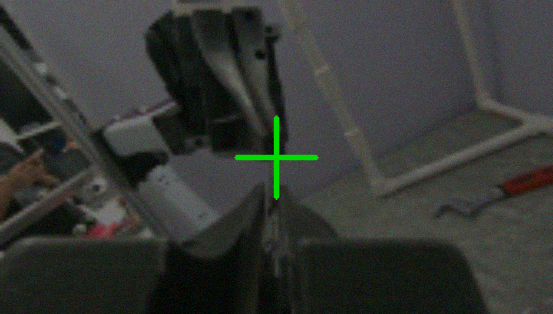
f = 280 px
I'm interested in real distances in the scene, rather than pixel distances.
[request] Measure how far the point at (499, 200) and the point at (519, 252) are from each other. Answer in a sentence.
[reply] The distance separating the point at (499, 200) and the point at (519, 252) is roughly 4.7 inches.
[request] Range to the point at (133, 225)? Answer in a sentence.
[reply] Relative to the camera, the point at (133, 225) sits at a depth of 49.8 inches.
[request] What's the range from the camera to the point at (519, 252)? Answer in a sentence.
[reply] Judging by eye, the point at (519, 252) is 16.3 inches from the camera.
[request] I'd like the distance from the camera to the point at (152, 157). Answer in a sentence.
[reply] The image puts the point at (152, 157) at a depth of 20.8 inches.
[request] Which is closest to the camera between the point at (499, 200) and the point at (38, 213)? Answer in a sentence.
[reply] The point at (499, 200) and the point at (38, 213) differ in depth, and the closer of them is the point at (499, 200).
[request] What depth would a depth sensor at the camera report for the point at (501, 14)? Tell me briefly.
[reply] The point at (501, 14) sits 25.7 inches from the camera.
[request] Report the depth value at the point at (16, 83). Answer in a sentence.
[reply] The camera sees the point at (16, 83) at a depth of 27.6 inches.
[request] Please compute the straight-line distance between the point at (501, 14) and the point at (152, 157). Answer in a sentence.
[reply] The direct distance between the point at (501, 14) and the point at (152, 157) works out to 32.8 inches.
